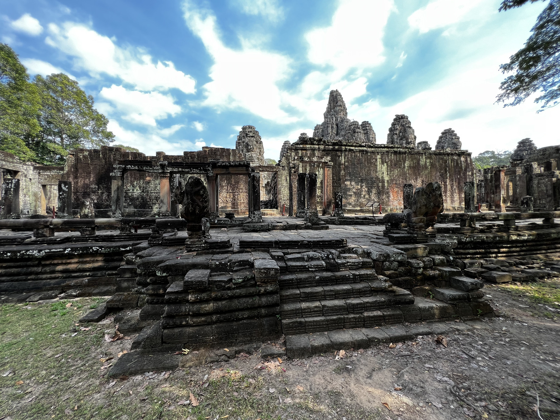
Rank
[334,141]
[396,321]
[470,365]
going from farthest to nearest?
[334,141] > [396,321] > [470,365]

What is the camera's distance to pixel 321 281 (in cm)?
337

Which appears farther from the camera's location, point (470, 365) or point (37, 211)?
point (37, 211)

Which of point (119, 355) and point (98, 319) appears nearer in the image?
point (119, 355)

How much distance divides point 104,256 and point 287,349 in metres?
4.73

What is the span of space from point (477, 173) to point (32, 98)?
138ft

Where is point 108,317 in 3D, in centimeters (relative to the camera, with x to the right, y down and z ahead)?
(-301, 189, 354)

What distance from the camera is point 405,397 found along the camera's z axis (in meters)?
1.94

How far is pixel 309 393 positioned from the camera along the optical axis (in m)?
2.01

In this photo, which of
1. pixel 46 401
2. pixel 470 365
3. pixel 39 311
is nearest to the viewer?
pixel 46 401

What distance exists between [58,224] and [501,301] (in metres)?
10.3

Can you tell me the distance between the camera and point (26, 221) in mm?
5023

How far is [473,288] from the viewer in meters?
3.47

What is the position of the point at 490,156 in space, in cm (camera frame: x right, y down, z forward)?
(5256, -1335, 5047)

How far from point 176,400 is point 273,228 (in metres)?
5.66

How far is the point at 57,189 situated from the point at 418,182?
28518 mm

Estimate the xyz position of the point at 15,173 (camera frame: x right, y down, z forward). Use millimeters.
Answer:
(-17854, -2466, 13609)

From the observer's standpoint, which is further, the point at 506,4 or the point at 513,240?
the point at 506,4

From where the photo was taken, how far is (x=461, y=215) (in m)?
7.24

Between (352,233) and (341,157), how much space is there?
10.6 meters

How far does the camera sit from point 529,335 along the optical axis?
2.91 m

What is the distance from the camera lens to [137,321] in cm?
311

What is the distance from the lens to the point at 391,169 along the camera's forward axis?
16.6m
